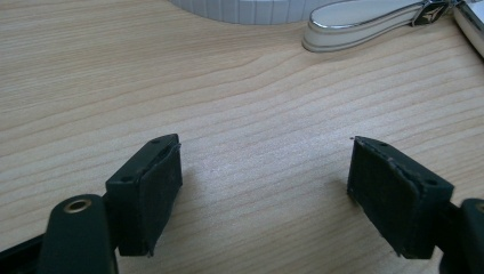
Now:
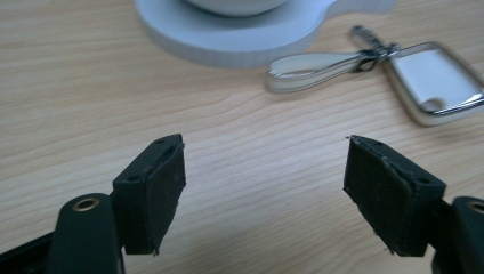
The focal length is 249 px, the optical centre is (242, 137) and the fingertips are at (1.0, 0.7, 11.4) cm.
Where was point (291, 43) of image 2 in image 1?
out of view
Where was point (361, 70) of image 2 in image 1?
[423, 21]
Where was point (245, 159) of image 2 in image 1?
[286, 131]
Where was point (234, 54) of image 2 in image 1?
[264, 5]
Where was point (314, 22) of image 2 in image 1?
out of view
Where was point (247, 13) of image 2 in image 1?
out of view
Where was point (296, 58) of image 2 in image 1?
[343, 6]
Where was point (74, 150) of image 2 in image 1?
[75, 124]
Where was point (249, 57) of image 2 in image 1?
[282, 10]
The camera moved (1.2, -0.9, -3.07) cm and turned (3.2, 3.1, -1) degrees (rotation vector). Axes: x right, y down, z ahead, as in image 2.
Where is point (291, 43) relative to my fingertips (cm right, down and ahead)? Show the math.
Same point in image 1: out of view, so can't triangulate
Estimated depth ≈ 19.0 cm
Right of the camera = (x - centre x) * depth / focal length = (291 - 242) * 19.0 / 249 = 3.7 cm
Down from the camera = (y - centre y) * depth / focal length = (43 - 137) * 19.0 / 249 = -7.2 cm
Offset = (right, down, depth) - fingertips = (3.7, -7.2, 19.0) - (1.0, 0.7, 11.4) = (2.7, -7.9, 7.6) cm
Between the fingers? no
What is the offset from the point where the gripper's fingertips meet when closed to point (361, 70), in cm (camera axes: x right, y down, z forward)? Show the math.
Same point in image 1: (423, 21)
Lens distortion: small
Without the rotation = (423, 21) rotated by (-3.2, -3.1, 1) degrees = (401, 44)
Parallax in x = 401 - 361 = 40 px
Pixels from centre = 401 - 242 = 159 px
Depth = (focal length * move right - pixels from centre * move ahead) / parallax = (249 * 1.2 - 159 * (-3.07)) / 40 = (298.8 - (-488.13)) / 40 = 786.93 / 40 = 19.7 cm
Right of the camera = (x - centre x) * depth / focal length = (361 - 242) * 19.7 / 249 = 9.4 cm
Down from the camera = (y - centre y) * depth / focal length = (70 - 137) * 19.7 / 249 = -5.3 cm
Offset = (right, down, depth) - fingertips = (9.4, -5.3, 19.7) - (1.0, 0.7, 11.4) = (8.4, -6.0, 8.3) cm
Between the fingers? no
